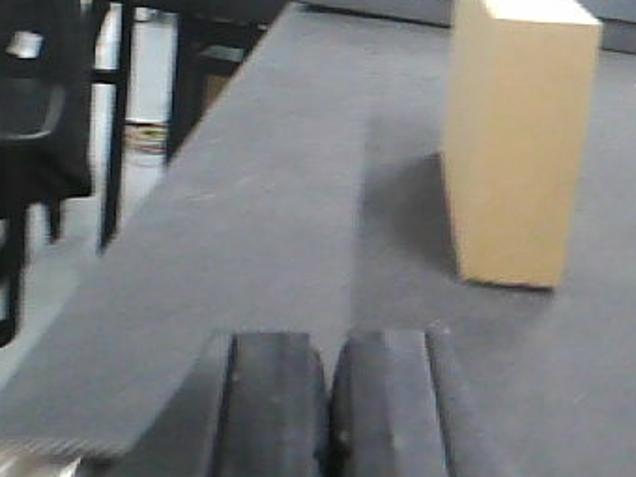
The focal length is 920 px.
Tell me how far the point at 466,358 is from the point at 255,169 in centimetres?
25.2

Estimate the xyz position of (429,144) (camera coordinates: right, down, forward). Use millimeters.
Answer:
(92, -76, 745)

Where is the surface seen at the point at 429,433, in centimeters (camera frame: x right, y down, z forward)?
(1.1, 1.9, 9.3)

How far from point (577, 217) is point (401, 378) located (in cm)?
56.9

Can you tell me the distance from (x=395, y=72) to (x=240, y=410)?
881 mm

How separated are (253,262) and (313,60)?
485 mm

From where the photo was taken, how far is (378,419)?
0.312 ft

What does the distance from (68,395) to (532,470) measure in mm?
193

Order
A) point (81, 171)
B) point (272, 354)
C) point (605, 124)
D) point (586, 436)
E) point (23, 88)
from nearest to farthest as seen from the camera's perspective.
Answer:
point (272, 354)
point (586, 436)
point (605, 124)
point (23, 88)
point (81, 171)

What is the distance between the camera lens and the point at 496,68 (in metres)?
0.474

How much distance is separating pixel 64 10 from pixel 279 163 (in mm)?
698

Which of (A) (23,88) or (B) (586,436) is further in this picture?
(A) (23,88)

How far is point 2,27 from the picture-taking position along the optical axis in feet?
3.774

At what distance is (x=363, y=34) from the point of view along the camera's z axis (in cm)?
109.7

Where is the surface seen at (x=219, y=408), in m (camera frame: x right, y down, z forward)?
(-0.010, 0.017, 0.096)

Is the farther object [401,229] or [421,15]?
[421,15]

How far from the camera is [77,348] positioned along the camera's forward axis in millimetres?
429

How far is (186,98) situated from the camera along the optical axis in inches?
71.95

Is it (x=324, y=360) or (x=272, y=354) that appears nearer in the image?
(x=272, y=354)

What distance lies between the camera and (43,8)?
1.196m

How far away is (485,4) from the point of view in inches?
19.78

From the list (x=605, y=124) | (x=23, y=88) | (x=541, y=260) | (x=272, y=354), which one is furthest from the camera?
(x=23, y=88)

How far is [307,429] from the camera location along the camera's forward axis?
9.4cm
